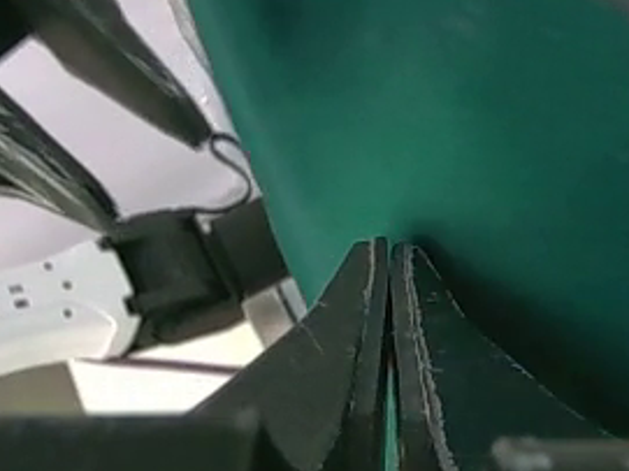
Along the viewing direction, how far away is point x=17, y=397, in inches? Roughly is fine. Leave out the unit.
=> 48
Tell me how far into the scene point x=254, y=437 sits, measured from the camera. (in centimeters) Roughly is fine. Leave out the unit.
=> 4
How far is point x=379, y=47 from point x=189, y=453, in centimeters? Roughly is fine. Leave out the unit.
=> 15
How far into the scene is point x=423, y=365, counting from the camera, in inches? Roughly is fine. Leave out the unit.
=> 4
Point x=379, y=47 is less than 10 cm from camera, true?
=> no
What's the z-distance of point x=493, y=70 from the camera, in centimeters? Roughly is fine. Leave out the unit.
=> 15
